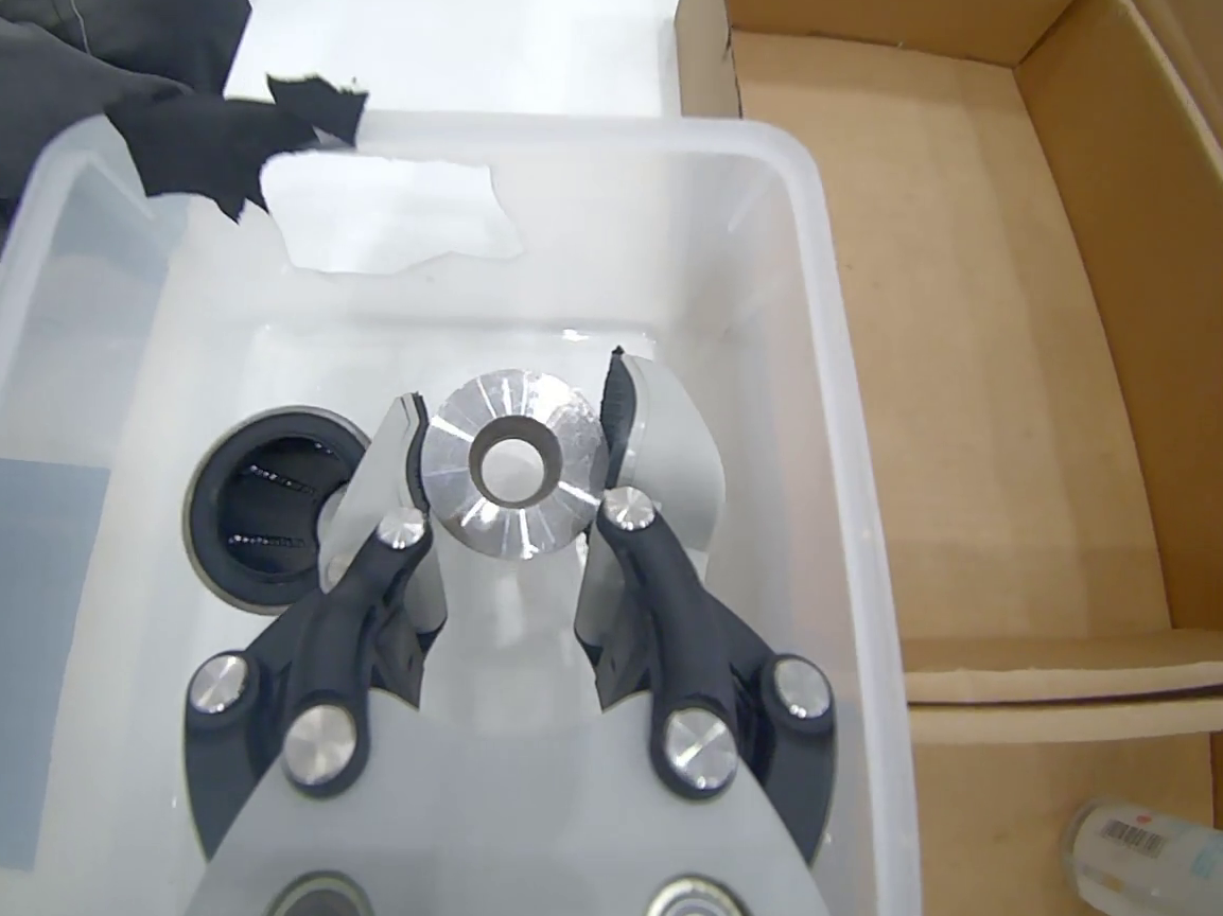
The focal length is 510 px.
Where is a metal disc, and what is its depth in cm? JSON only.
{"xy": [529, 407], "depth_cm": 11.4}
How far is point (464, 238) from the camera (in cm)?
16.4
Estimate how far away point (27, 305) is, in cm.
11.2
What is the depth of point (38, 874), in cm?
14.9
